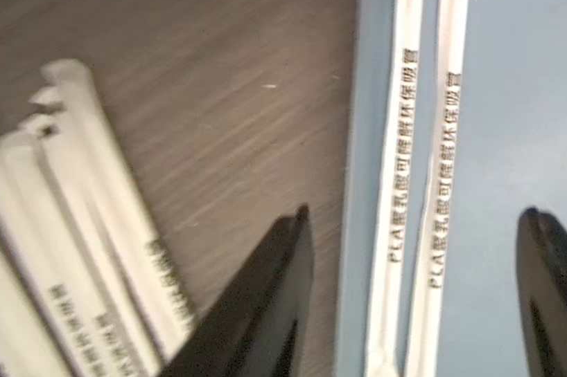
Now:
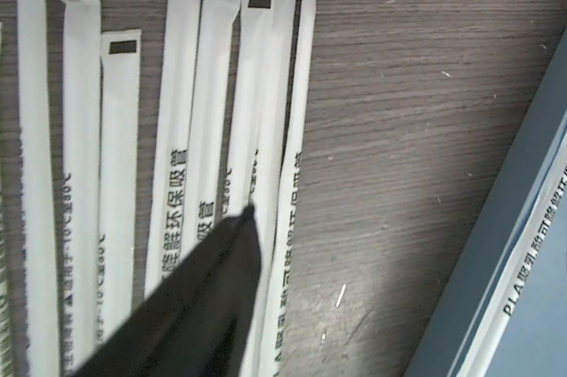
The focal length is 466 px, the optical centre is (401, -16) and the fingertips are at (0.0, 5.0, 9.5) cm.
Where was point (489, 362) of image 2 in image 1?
[436, 336]
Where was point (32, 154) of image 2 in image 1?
out of view
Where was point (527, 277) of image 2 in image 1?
[446, 244]
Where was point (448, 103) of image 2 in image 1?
[287, 113]
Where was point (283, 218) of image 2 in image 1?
[164, 300]
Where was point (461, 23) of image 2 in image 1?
[261, 26]
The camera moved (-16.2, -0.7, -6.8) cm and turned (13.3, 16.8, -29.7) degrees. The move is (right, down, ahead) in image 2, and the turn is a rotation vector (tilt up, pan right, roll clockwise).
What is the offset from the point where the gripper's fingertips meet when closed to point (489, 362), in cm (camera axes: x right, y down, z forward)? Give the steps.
Same point in image 1: (436, 336)
Lens distortion: small
Corrected for the turn = (436, 336) rotated by (-13.3, -16.8, 29.7) degrees = (11, 508)
Parallax in x = 11 - 489 = -478 px
Pixels from centre = 11 - 401 = -390 px
Depth = (focal length * move right - pixels from centre * move ahead) / parallax = (466 * (-16.2) - (-390) * (-6.8)) / (-478) = (-7549.2 - 2652) / (-478) = -10201.2 / (-478) = 21.3 cm
Right of the camera: about 4.0 cm
Down from the camera: about 16.2 cm
Offset = (right, down, depth) - fingertips = (4.0, 16.2, 21.3) - (0.0, 5.0, 9.5) = (4.0, 11.2, 11.8) cm
Between the fingers? no
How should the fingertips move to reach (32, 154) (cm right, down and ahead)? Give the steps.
Same point in image 1: out of view, so can't triangulate
Estimated depth: about 17.5 cm
Right of the camera: about -13.9 cm
Down from the camera: about 6.0 cm
Offset = (right, down, depth) - fingertips = (-13.9, 6.0, 17.5) - (0.0, 5.0, 9.5) = (-13.9, 1.0, 8.0) cm
Between the fingers? no
